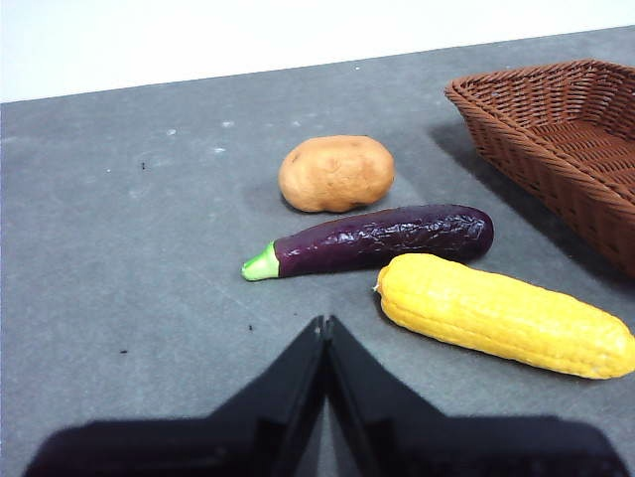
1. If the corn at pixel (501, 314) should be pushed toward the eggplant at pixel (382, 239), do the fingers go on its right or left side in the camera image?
right
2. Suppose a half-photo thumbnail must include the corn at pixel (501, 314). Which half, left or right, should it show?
right
